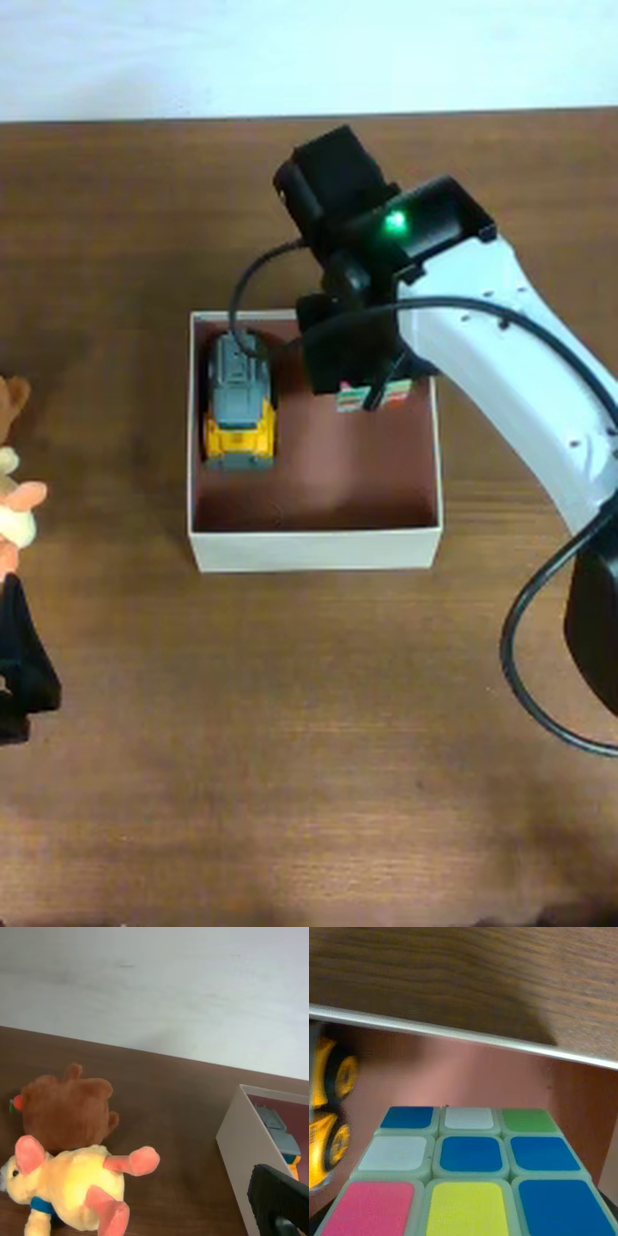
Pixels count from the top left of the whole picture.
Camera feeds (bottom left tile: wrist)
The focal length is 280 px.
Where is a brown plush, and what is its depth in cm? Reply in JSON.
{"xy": [66, 1108], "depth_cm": 29.1}
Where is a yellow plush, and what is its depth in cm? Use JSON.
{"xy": [72, 1185], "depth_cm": 21.8}
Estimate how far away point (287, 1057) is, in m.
0.617
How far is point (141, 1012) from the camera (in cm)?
58.8
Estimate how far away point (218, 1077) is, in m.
0.575
